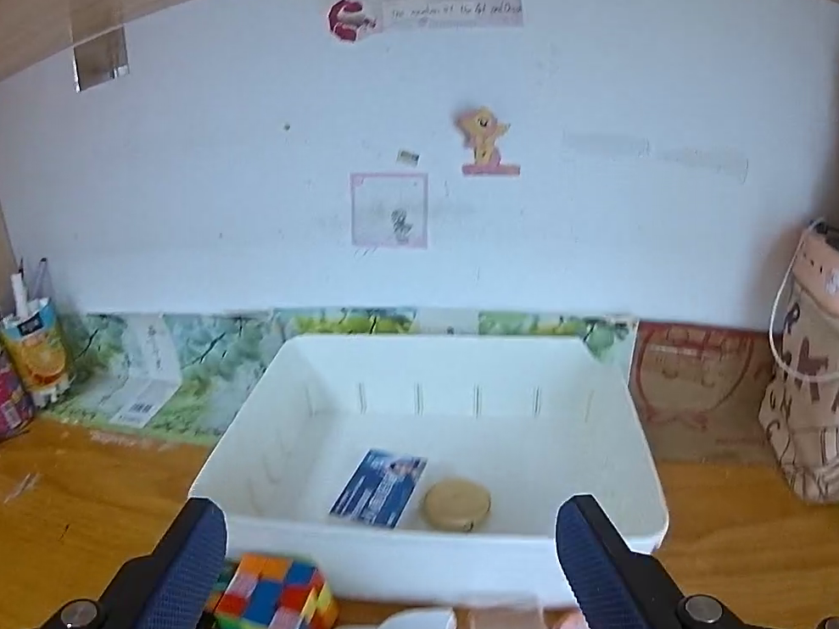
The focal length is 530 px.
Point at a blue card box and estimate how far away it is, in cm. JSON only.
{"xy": [377, 487], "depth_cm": 39.8}
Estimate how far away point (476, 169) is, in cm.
42.8
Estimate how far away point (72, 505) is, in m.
0.438
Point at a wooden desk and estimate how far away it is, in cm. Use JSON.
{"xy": [766, 579], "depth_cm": 30.2}
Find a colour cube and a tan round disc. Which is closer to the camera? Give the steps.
Colour cube: pixel (279, 599), depth ≈ 28.8 cm
Tan round disc: pixel (455, 503), depth ≈ 40.0 cm
Compare the depths: 28.8 < 40.0
Closer: colour cube
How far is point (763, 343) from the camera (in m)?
0.437
